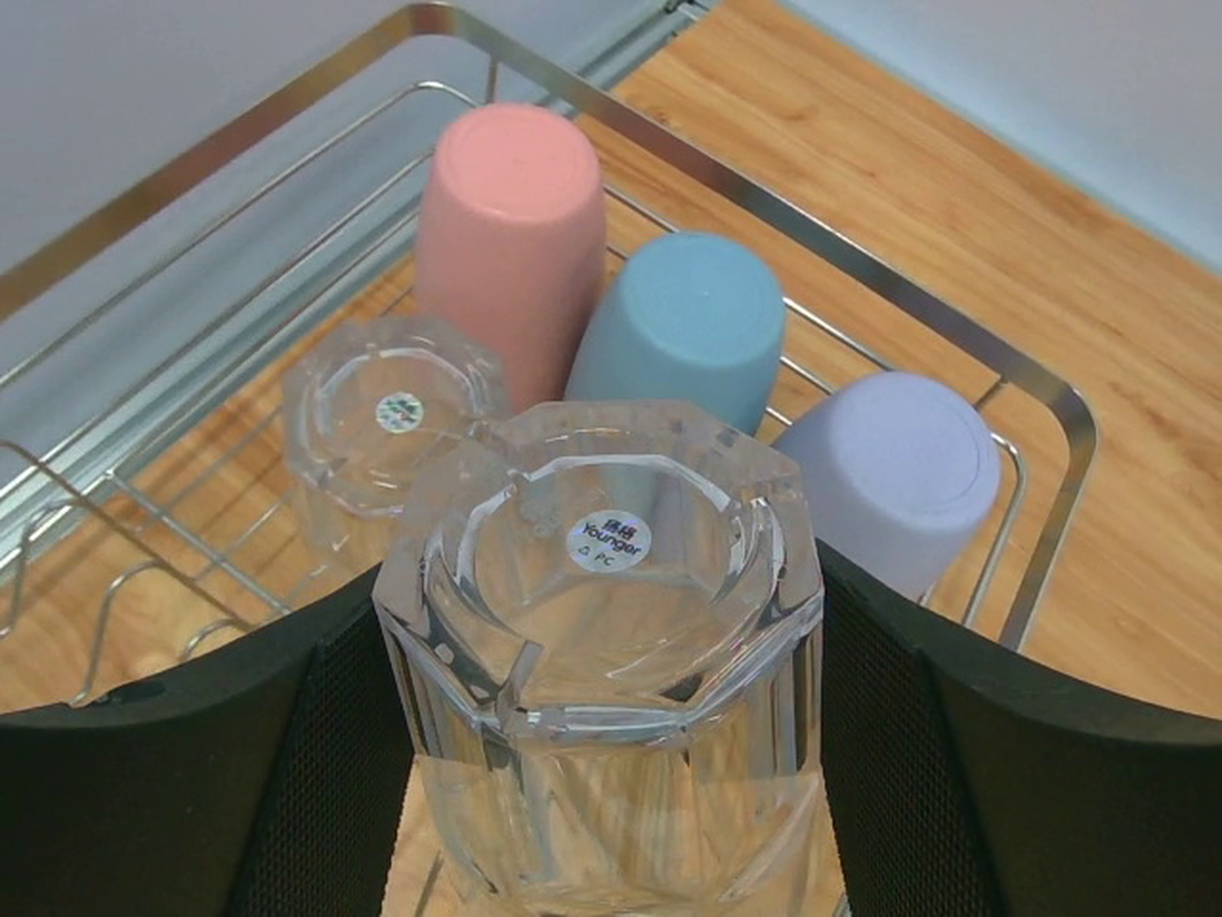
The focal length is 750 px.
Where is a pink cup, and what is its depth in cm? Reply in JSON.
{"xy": [510, 243], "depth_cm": 22.8}
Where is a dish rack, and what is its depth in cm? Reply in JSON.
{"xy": [149, 545], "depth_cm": 29.6}
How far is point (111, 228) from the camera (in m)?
0.233
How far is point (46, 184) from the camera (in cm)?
28.1
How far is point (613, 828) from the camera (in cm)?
10.9
